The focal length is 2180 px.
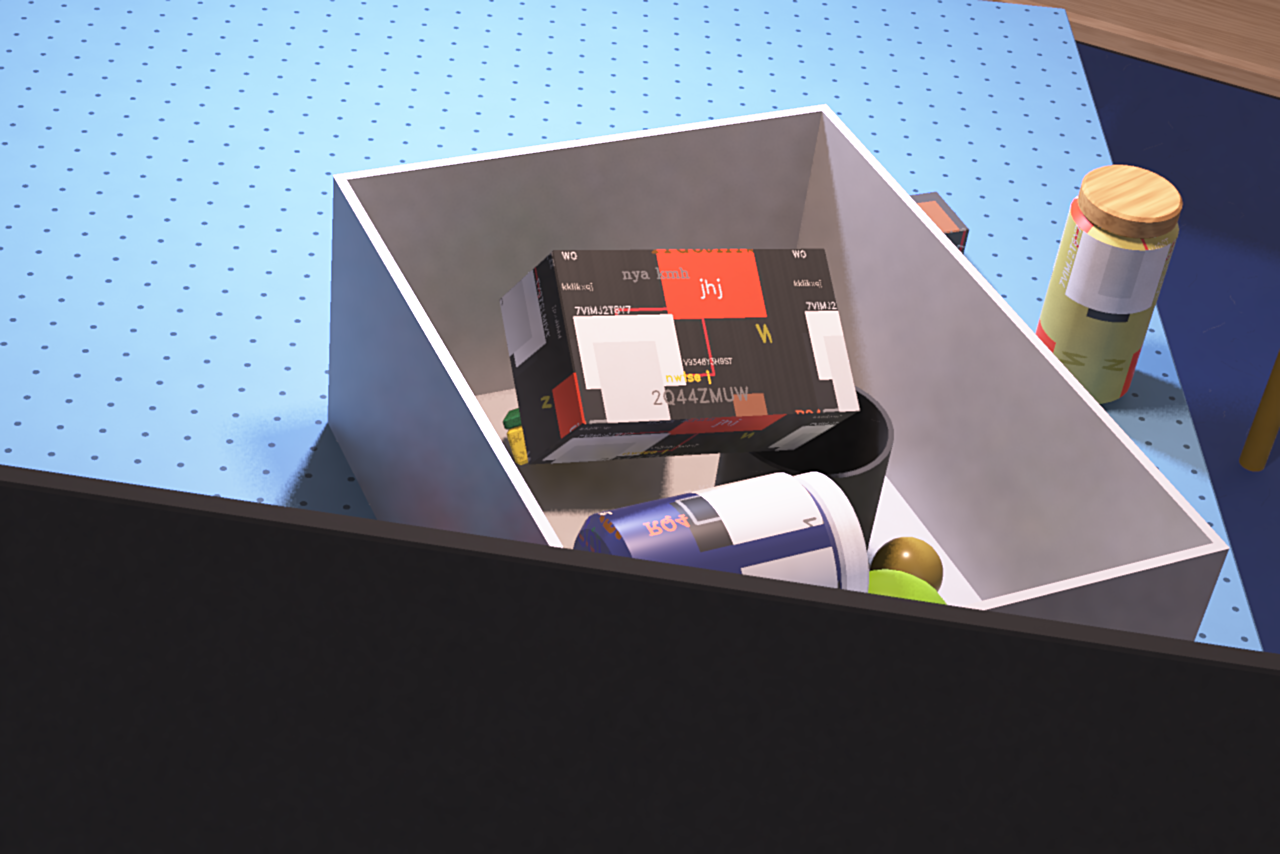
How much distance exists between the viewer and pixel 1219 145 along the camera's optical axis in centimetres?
287.7

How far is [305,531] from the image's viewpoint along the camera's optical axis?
0.550 meters

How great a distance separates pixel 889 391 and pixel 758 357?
0.682 feet

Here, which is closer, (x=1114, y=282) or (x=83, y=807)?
(x=83, y=807)

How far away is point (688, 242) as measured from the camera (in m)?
1.292

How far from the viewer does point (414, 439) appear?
1.114 meters

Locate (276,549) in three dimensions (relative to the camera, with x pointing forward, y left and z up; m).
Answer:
(0.555, 0.092, -0.031)

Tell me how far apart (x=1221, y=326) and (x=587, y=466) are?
1482mm

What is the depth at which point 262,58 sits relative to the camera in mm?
1576

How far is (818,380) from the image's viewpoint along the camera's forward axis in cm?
108.2

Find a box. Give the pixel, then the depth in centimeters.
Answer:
(675, 353), 104.9 centimeters

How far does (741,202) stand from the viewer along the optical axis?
4.230ft

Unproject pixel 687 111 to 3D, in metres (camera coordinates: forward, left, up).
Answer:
(1.584, -0.034, 0.229)

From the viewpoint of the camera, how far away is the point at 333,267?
1195 mm

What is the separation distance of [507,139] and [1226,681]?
1.040 metres

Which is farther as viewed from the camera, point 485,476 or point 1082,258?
point 1082,258

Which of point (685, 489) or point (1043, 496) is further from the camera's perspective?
point (685, 489)

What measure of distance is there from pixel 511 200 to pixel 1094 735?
0.707 meters
